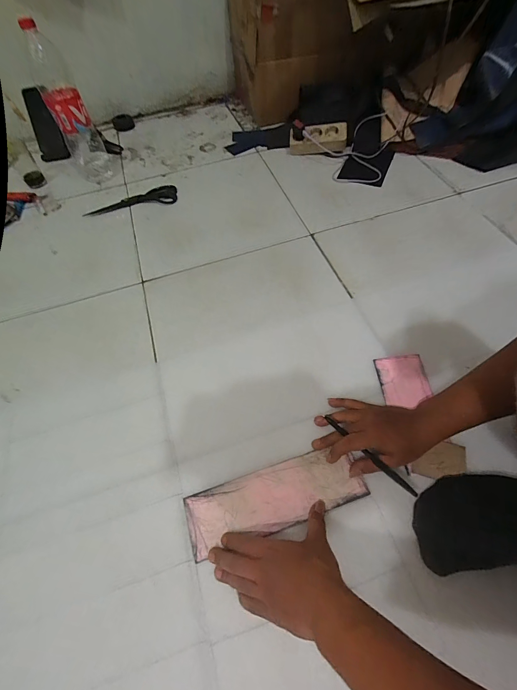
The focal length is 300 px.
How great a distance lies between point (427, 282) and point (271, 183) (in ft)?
1.51

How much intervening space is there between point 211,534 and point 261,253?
53.3 centimetres

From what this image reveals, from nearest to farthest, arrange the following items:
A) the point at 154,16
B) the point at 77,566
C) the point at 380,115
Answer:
1. the point at 77,566
2. the point at 380,115
3. the point at 154,16

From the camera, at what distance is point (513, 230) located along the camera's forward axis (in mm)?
658

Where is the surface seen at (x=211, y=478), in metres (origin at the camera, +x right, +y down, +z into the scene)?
(-0.068, 0.195, 0.435)

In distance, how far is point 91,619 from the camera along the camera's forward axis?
36.4cm

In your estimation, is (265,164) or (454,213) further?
(265,164)

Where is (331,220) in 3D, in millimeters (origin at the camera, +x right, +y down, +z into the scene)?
(172, -296, 706)

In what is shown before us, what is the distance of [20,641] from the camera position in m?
0.36

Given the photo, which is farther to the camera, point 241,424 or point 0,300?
point 0,300

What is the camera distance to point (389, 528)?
15.41 inches

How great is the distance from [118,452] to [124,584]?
0.17 m

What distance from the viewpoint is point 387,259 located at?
2.078 feet

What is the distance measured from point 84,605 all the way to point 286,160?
997 mm

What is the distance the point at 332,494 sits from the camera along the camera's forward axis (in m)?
0.42

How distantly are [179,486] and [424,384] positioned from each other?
41.3 cm

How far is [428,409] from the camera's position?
1.309ft

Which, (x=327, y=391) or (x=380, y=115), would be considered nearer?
(x=327, y=391)

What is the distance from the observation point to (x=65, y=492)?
1.429 feet

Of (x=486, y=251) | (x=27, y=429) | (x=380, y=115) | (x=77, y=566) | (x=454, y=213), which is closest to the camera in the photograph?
(x=77, y=566)

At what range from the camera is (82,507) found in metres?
0.42

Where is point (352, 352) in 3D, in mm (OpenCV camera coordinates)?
(165, 14, 522)

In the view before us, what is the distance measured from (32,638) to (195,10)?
4.573 ft
